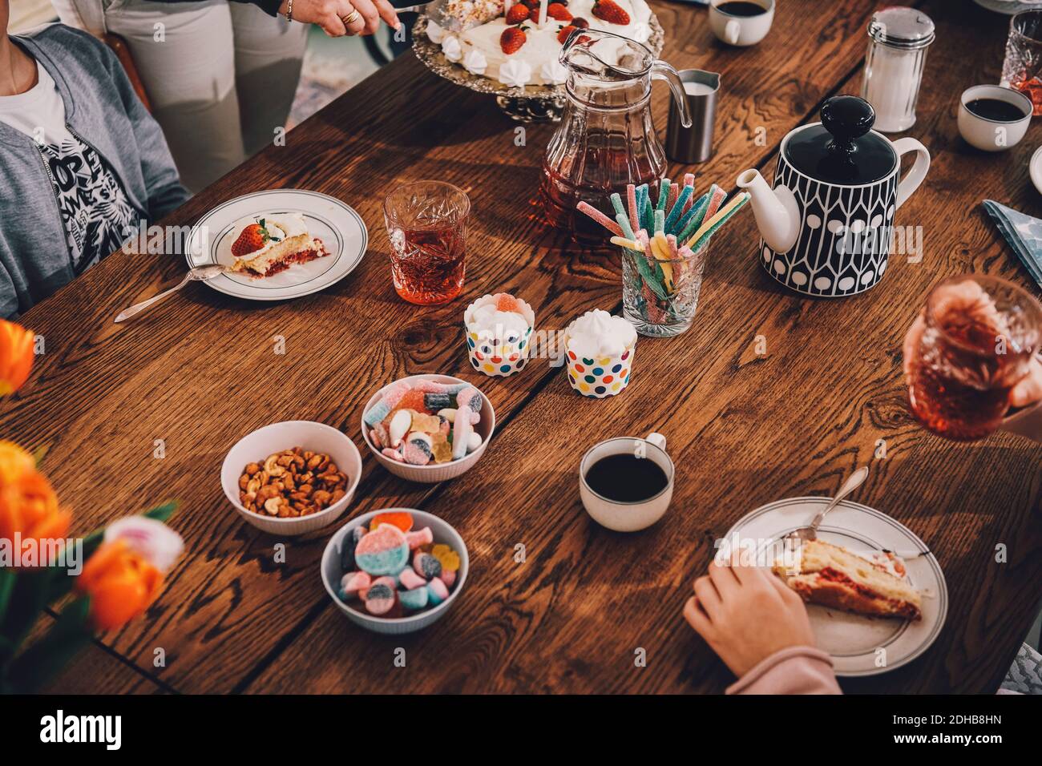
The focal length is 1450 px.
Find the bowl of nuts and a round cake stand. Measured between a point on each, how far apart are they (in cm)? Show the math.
Bowl of nuts: pixel (292, 477), depth ≈ 128.8 cm
Round cake stand: pixel (504, 95), depth ≈ 159.6 cm
Offset across the image ≈ 44.1 cm
Depth offset = 159.6 - 128.8 = 30.8 cm
Straight-line distance = sqrt(offset across the image^2 + depth offset^2) = sqrt(44.1^2 + 30.8^2) = 53.8 cm
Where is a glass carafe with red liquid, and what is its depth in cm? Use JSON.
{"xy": [604, 127], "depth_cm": 148.6}
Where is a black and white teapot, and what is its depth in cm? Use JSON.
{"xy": [834, 200], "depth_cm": 140.7}
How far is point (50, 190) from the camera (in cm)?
162.1
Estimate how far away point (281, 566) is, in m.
1.252
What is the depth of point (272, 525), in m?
1.247
